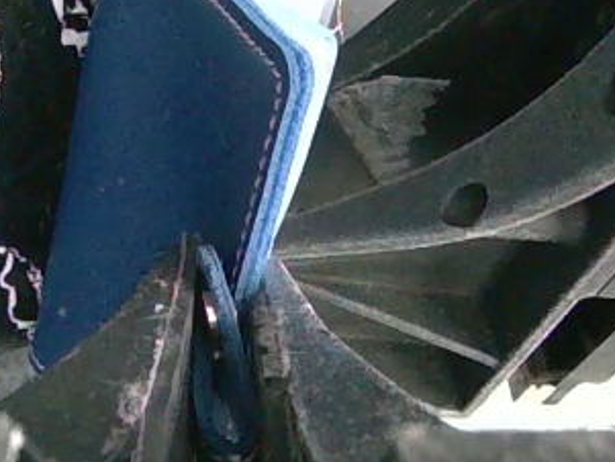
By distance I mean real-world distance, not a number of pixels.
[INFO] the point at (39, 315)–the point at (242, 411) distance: 9.2 centimeters
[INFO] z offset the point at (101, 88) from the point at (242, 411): 4.7 centimeters
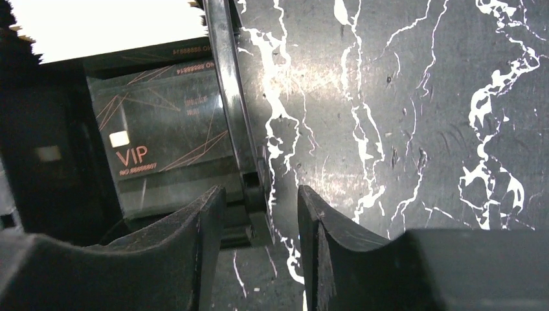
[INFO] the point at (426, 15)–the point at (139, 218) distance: 24.8 centimeters
